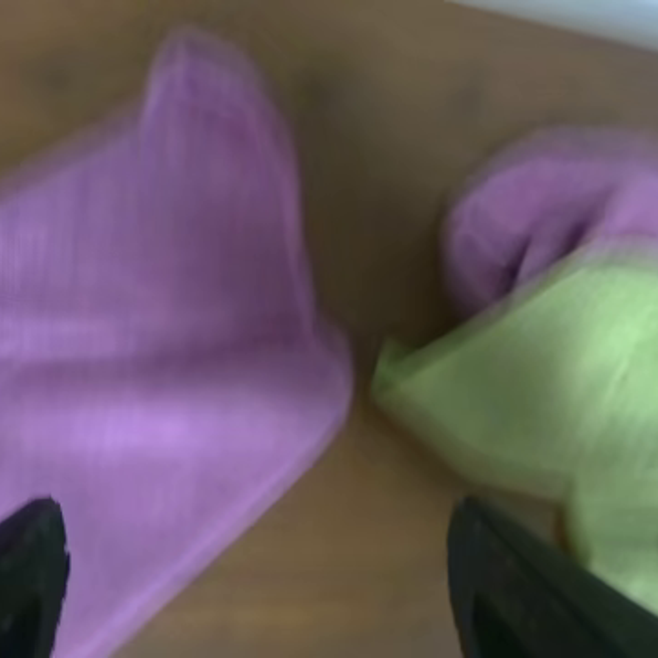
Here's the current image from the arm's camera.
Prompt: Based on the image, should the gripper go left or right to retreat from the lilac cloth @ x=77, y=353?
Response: Right.

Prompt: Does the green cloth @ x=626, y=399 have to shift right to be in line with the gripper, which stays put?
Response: No.

